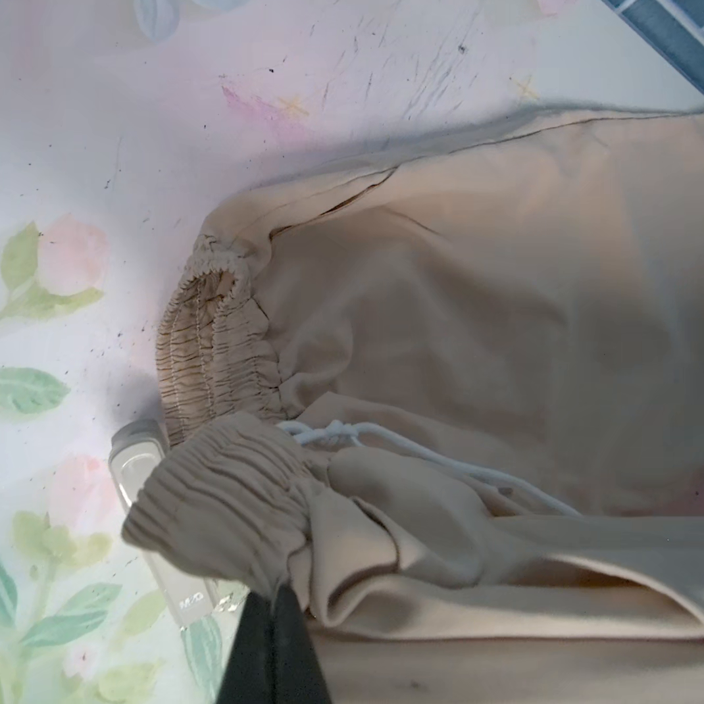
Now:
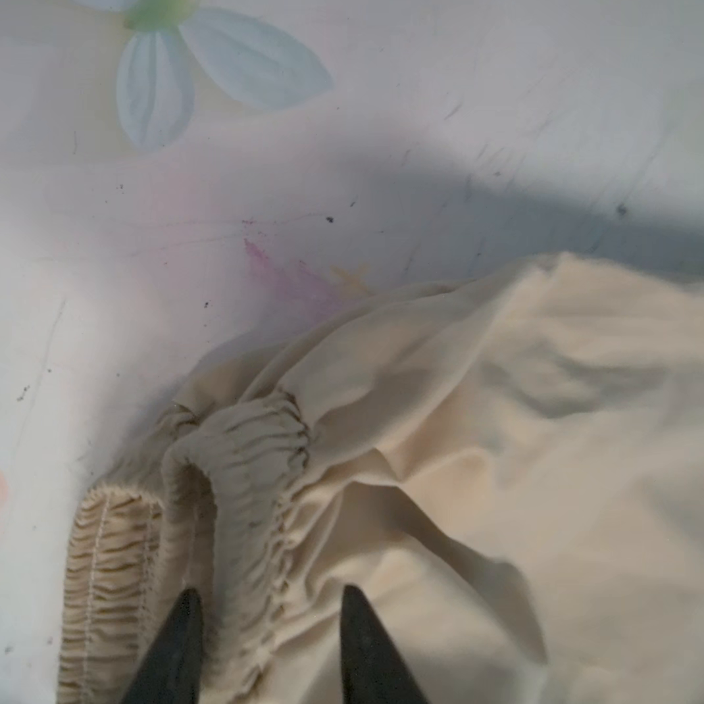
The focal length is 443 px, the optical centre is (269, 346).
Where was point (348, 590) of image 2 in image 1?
on the gripper
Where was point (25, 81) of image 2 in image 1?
[83, 10]
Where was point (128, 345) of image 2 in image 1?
[163, 153]
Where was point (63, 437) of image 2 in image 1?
[134, 208]
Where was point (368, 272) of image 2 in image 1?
[300, 101]
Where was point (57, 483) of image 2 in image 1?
[135, 234]
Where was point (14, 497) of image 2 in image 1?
[111, 244]
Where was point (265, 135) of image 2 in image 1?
[224, 25]
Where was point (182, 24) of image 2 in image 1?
out of view
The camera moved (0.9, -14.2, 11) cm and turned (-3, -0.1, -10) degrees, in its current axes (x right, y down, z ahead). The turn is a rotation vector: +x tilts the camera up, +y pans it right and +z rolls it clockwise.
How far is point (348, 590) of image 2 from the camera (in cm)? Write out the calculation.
In image 1: it moves with the camera, so can't triangulate
Estimated depth ≈ 9.1 cm
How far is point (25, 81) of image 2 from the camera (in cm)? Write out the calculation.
In image 1: (83, 10)
Lens distortion: small, but non-square pixels can throw off triangulation
Estimated depth ≈ 16.2 cm
